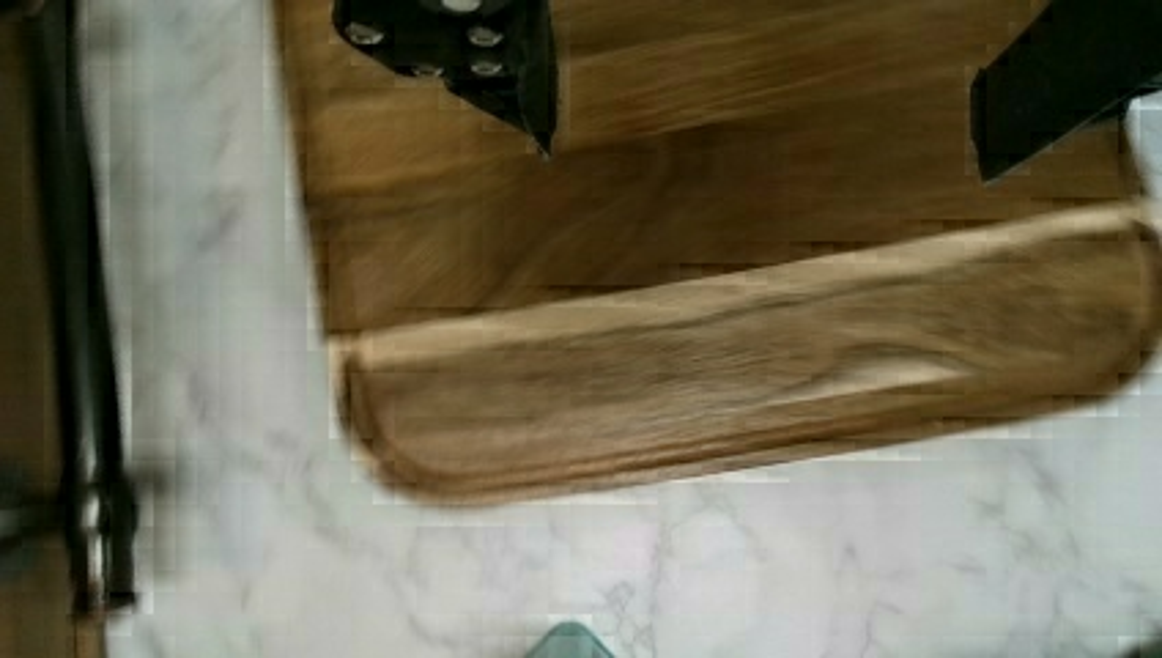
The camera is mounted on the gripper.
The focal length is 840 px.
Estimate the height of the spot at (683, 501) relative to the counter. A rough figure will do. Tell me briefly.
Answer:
It's 0 cm up.
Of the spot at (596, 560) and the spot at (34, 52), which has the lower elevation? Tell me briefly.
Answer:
It's the spot at (596, 560).
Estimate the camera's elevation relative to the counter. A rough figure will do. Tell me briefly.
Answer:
It's 41 cm up.
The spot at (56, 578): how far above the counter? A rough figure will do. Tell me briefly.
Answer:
Its height is 4 cm.
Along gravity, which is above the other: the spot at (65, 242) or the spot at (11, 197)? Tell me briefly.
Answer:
The spot at (65, 242) is higher.
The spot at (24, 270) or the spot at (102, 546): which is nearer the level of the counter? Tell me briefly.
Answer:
It's the spot at (24, 270).
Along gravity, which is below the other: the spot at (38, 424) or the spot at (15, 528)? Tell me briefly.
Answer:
The spot at (38, 424) is lower.
